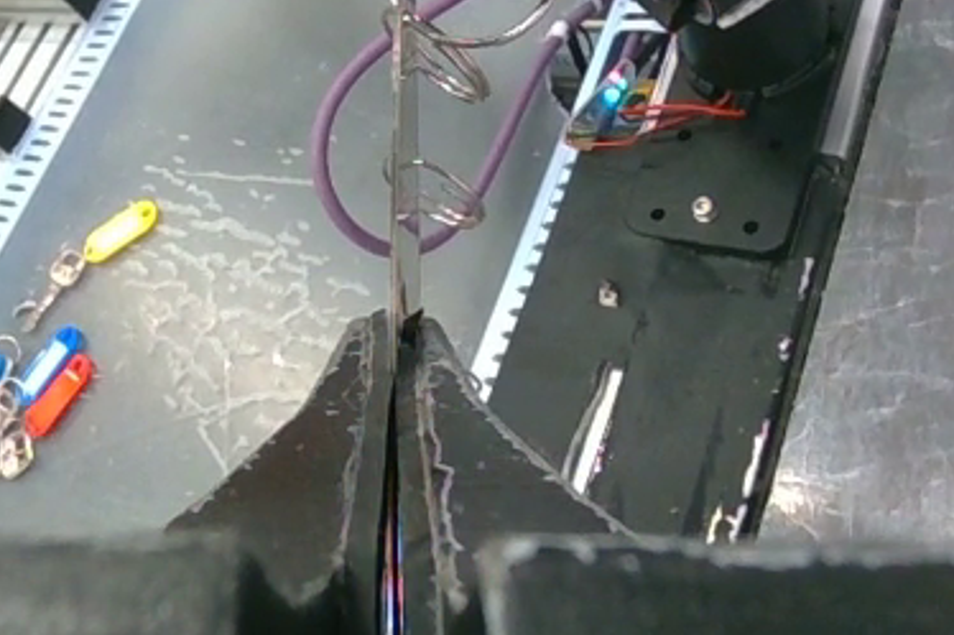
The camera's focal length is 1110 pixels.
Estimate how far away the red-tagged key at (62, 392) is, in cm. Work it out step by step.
Physical span ≈ 4.9 cm
Endpoints: (28, 434), (90, 360)
Span in the image = √((90 - 28)² + (434 - 360)²) = 97 px
Distance from the camera = focal length · physical span / span in the image = 1110 · 4.9 / 97 = 56.1 cm
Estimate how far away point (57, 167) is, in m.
0.679
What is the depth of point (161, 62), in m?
0.684
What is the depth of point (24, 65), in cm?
75.2
